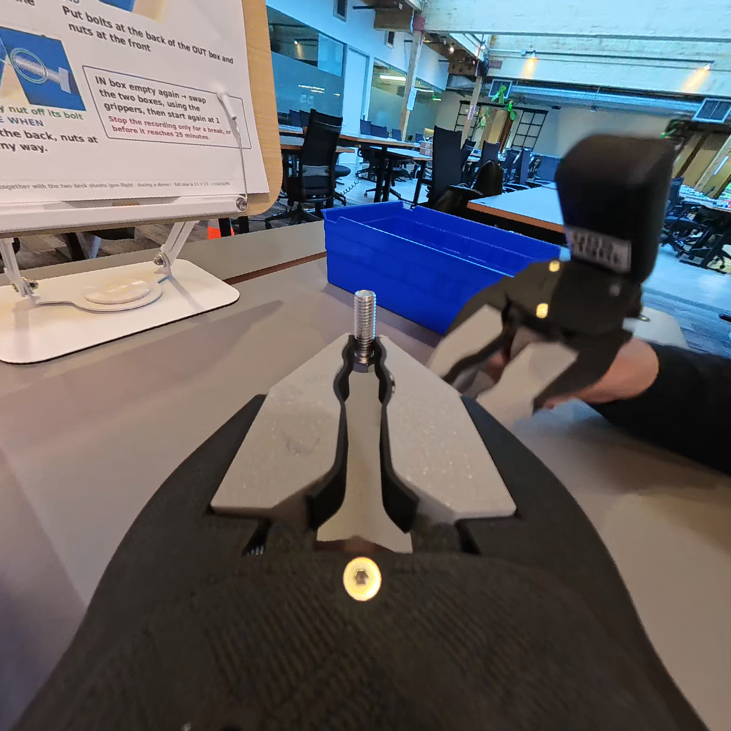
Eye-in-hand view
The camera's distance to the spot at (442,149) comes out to 2.100 metres.
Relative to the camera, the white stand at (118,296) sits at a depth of 0.342 metres.
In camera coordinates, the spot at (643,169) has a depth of 0.129 metres.
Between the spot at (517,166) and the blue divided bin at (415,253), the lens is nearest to the blue divided bin at (415,253).
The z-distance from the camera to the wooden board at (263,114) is 0.315 metres.
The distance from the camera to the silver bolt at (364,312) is 0.130 metres.
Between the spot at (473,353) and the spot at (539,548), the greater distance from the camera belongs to the spot at (473,353).
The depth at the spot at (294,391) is 0.097 metres.
